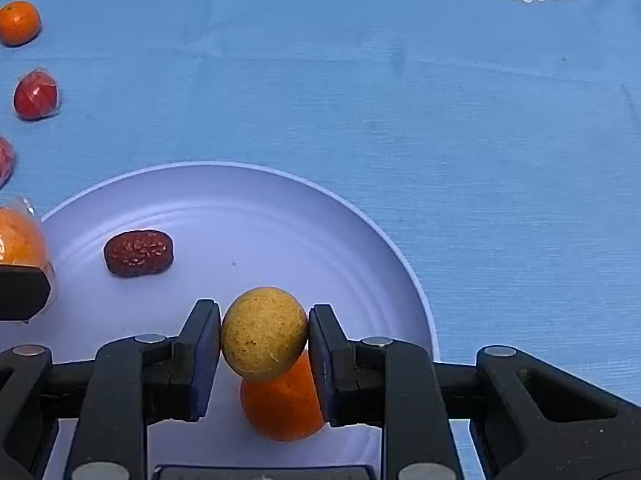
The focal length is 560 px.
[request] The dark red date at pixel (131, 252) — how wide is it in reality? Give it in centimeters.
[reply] 2.1 centimeters
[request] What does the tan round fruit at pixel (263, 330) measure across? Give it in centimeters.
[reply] 2.3 centimeters
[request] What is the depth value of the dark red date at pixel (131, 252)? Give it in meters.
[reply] 0.252 meters
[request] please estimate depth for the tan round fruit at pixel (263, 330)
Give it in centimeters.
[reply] 13.3 centimeters
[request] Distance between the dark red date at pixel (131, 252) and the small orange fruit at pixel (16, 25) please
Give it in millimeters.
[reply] 254 millimeters
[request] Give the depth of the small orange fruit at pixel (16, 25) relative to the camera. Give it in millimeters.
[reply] 400 millimeters
